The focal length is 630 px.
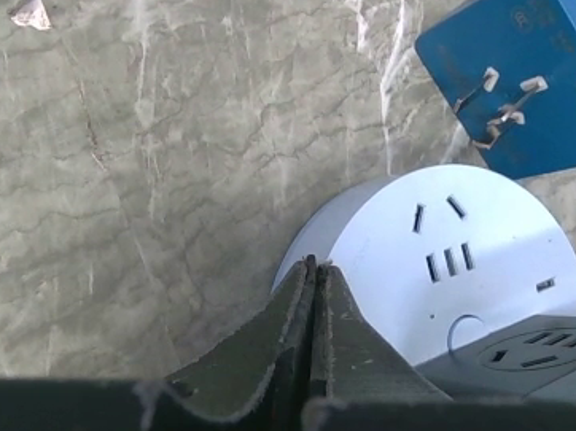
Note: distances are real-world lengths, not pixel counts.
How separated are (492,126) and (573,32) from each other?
48 mm

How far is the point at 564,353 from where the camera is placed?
145 millimetres

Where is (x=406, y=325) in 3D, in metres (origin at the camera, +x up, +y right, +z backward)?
(-0.029, 0.031, -0.163)

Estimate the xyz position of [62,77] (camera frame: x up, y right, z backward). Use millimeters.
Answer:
(35, -57, -163)

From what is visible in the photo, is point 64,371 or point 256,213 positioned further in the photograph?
point 256,213

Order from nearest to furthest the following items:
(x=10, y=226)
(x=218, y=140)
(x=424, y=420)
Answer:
(x=424, y=420) < (x=10, y=226) < (x=218, y=140)

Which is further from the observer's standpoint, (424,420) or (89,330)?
(89,330)

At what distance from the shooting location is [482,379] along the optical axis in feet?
0.468

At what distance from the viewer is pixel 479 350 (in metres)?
0.162

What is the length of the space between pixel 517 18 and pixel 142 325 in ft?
0.431

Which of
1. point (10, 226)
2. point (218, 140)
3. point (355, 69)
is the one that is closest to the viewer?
point (10, 226)

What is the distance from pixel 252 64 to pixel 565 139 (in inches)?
3.82

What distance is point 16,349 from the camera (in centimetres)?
15.2

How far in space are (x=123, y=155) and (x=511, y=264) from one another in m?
0.112

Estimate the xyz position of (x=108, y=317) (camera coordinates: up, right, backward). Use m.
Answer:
(-0.026, -0.045, -0.161)

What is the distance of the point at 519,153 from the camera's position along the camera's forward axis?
201 millimetres

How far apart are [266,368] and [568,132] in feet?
0.444

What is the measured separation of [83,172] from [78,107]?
1.7 centimetres

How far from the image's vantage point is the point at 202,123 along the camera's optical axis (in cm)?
17.6

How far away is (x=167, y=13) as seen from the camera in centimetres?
17.5

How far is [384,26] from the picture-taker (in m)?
0.204

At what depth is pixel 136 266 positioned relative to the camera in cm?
16.5

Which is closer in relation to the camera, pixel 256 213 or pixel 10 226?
pixel 10 226
